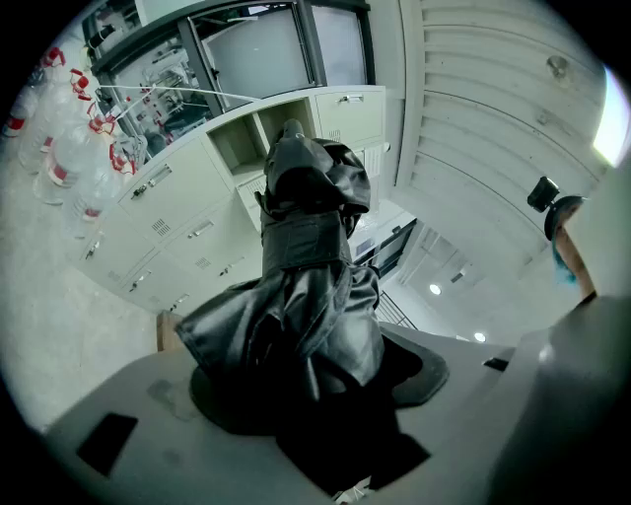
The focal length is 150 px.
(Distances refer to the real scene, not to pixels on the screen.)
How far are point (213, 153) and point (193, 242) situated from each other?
40.5 cm

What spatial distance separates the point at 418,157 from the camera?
56.76 inches

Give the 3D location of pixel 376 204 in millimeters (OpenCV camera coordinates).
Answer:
(503, -403, 1179)

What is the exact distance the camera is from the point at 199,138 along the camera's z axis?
0.358 metres

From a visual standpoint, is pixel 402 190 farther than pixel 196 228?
Yes

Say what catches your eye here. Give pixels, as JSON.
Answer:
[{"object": "umbrella", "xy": [295, 295]}]

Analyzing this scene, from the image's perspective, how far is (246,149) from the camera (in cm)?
75.4

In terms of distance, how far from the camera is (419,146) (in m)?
1.333

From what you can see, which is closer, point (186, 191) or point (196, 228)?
point (186, 191)

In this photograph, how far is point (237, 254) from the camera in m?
0.762

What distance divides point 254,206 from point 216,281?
0.575m

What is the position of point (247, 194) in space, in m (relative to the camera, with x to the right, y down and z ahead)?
(-0.276, -0.231, 0.545)

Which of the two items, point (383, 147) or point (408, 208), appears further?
point (408, 208)

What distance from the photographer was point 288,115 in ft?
2.095

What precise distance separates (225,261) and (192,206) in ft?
1.149

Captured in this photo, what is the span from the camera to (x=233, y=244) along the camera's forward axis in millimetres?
708

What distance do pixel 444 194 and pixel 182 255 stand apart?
246.6cm

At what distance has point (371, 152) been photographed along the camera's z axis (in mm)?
771
